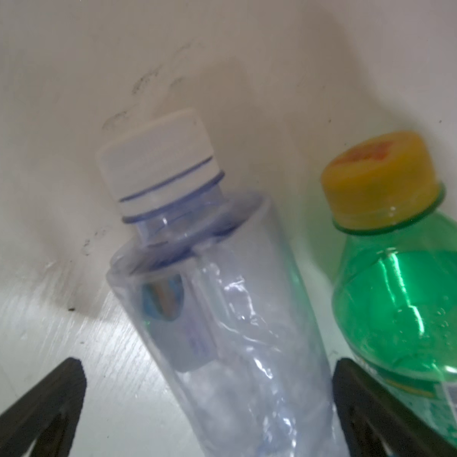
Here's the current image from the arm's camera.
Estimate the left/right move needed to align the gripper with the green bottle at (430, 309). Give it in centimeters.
7.0 centimeters right
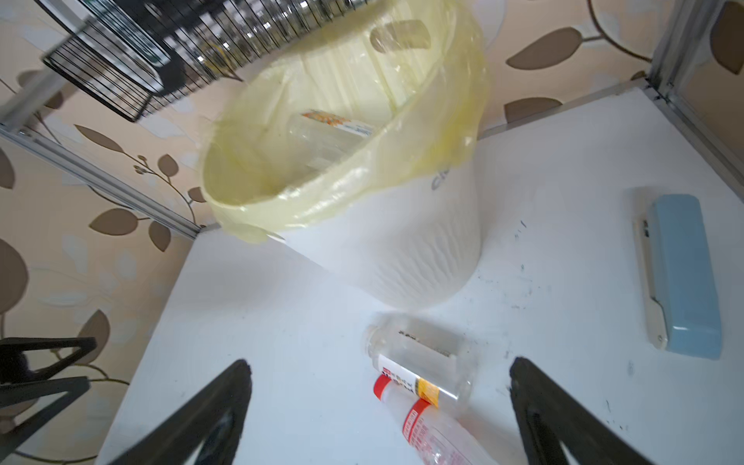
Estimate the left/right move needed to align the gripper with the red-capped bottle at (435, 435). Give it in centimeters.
5.9 centimeters right
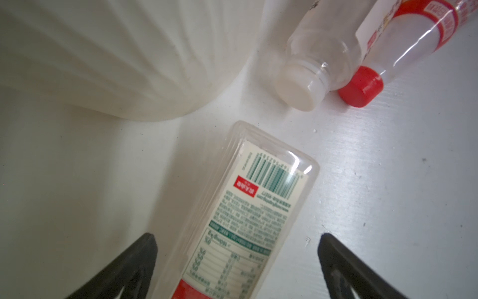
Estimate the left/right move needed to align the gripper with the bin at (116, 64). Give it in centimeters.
5.1 centimeters left
